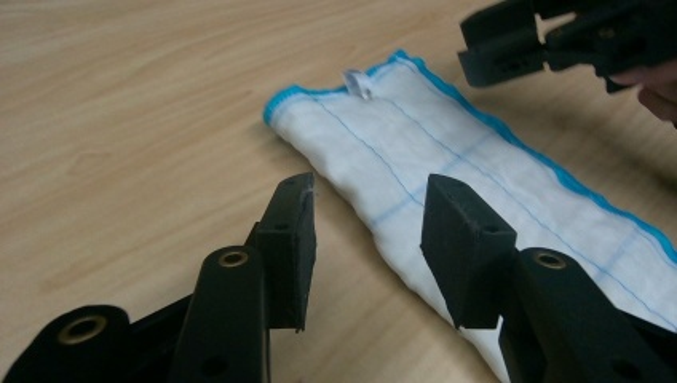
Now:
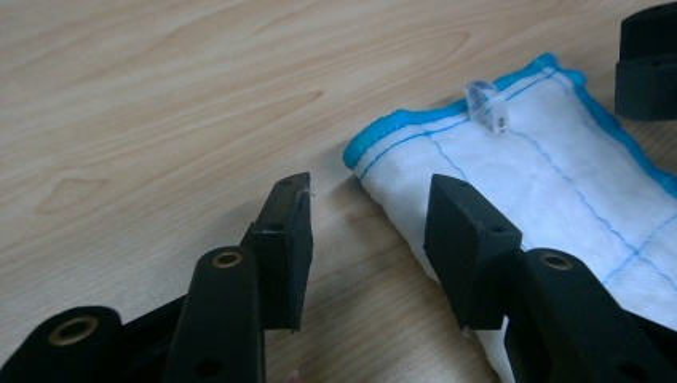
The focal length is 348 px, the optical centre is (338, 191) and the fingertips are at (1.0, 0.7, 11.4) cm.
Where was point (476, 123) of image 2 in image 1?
[354, 96]
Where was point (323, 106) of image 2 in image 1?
[252, 99]
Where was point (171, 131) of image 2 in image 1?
[150, 122]
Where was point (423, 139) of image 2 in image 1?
[314, 103]
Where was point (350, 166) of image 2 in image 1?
[269, 126]
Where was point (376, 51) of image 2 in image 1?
[288, 63]
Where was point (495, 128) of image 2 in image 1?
[364, 95]
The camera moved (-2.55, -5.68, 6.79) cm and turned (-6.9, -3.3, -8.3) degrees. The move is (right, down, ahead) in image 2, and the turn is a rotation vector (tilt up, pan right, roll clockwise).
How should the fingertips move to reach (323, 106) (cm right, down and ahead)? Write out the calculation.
Match in image 1: (252, 99)
Lens distortion: small
Without the rotation = (252, 99) rotated by (6.9, 3.3, 8.3) degrees = (287, 43)
Shift in y = 43 − 106 = -63 px
Pixels from centre = 43 − 191 = -148 px
Depth = (focal length × move down − pixels from centre × move ahead) / shift = (348 × (-5.68) − (-148) × 6.79) / (-63) = (-1976.64 − (-1004.92)) / (-63) = -971.72 / (-63) = 15.4 cm
Right of the camera = (x − centre x) × depth / focal length = (323 − 338) × 15.4 / 348 = -0.7 cm
Down from the camera = (y − centre y) × depth / focal length = (106 − 191) × 15.4 / 348 = -3.8 cm
From the fingertips = (right, down, depth) − fingertips = (-0.7, -3.8, 15.4) − (1.0, 0.7, 11.4) = (-1.7, -4.5, 4.0) cm
Between the fingers? no
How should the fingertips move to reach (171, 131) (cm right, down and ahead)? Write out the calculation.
Match in image 1: (150, 122)
Lens distortion: small
Without the rotation = (150, 122) rotated by (6.9, 3.3, 8.3) degrees = (184, 54)
Shift in y = 54 − 131 = -77 px
Pixels from centre = 54 − 191 = -137 px
Depth = (focal length × move down − pixels from centre × move ahead) / shift = (348 × (-5.68) − (-137) × 6.79) / (-77) = (-1976.64 − (-930.23)) / (-77) = -1046.41 / (-77) = 13.6 cm
Right of the camera = (x − centre x) × depth / focal length = (171 − 338) × 13.6 / 348 = -6.5 cm
Down from the camera = (y − centre y) × depth / focal length = (131 − 191) × 13.6 / 348 = -2.3 cm
From the fingertips = (right, down, depth) − fingertips = (-6.5, -2.3, 13.6) − (1.0, 0.7, 11.4) = (-7.5, -3.0, 2.2) cm
Between the fingers? no
